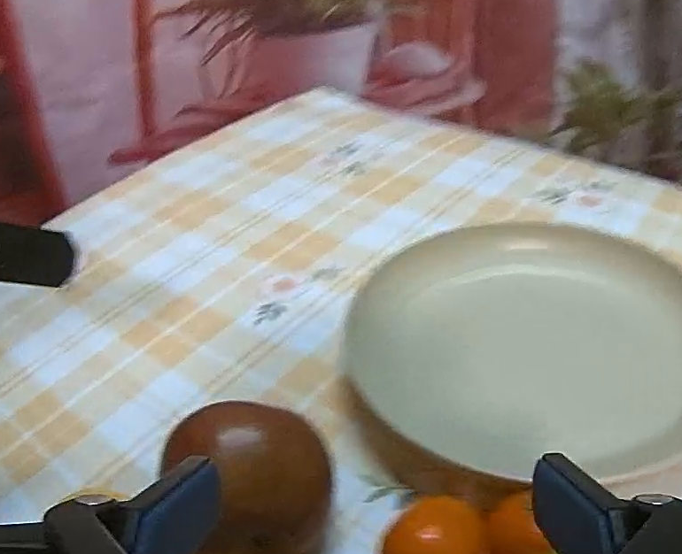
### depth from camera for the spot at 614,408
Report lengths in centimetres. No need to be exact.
29 cm, roughly.

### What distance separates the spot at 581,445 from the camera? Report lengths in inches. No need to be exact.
I'd estimate 11 in.

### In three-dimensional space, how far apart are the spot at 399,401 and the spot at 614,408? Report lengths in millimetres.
I'd say 101 mm.

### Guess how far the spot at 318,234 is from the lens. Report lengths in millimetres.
451 mm or so.

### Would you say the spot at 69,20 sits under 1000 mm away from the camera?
Yep.

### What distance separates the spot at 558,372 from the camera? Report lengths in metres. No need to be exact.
Looks like 0.31 m.

